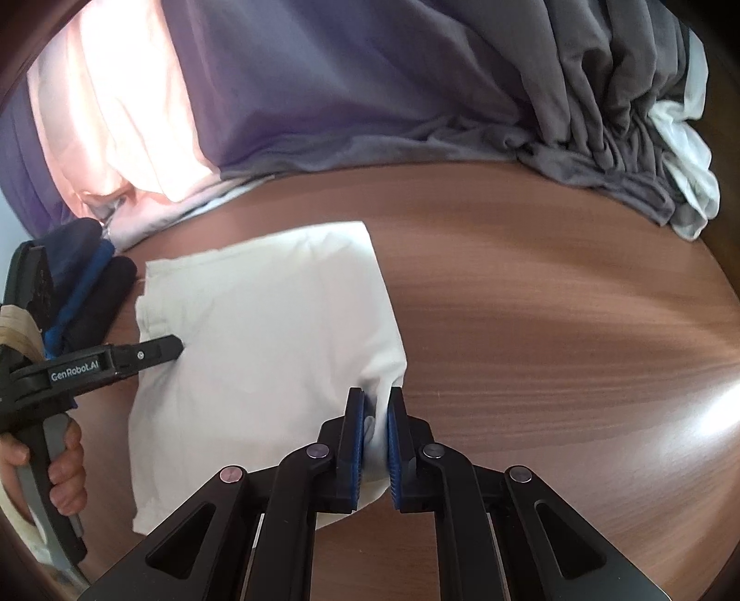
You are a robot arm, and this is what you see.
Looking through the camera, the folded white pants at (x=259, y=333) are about 173 mm away.
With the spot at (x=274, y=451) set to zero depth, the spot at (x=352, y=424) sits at -51 mm.
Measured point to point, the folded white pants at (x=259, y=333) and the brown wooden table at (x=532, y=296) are 193 mm apart.
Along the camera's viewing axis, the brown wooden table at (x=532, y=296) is 185 mm out.
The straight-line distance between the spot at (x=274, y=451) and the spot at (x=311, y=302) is 95 mm.
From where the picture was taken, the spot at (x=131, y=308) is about 281 mm away.
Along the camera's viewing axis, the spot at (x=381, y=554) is 106 mm out.
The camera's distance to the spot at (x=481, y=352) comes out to 167 mm.
